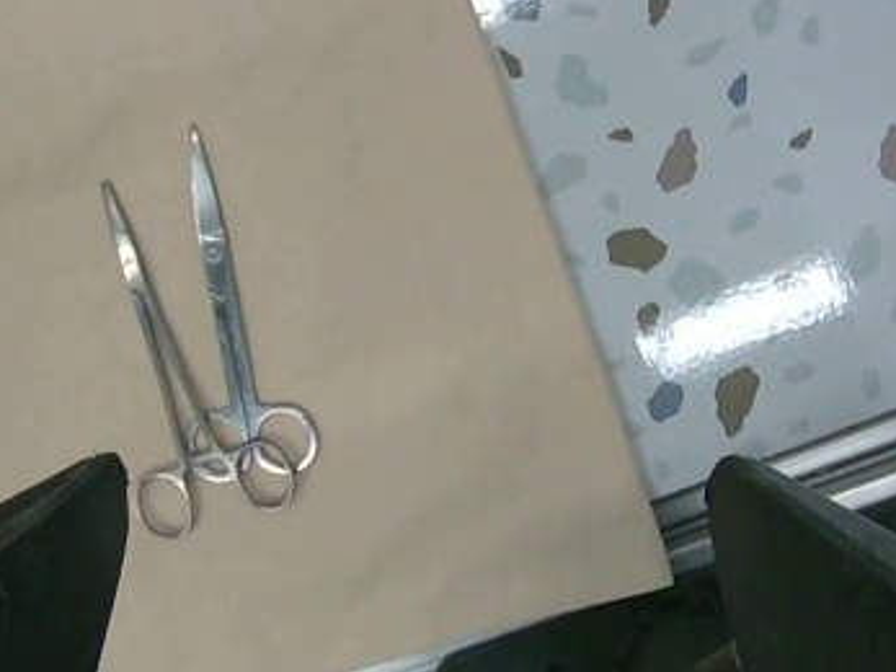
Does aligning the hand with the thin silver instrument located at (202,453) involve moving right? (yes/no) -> no
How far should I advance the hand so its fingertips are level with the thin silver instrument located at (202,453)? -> around 0.145 meters
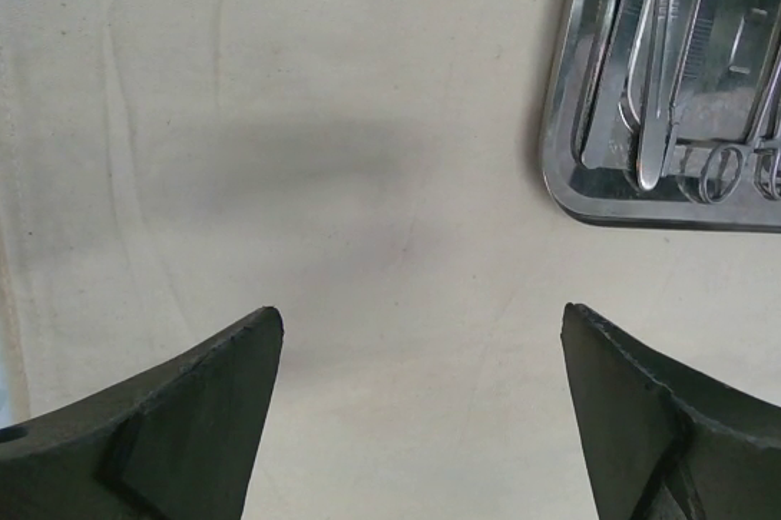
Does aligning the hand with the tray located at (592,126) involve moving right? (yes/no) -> yes
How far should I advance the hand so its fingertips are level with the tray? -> around 0.095 meters
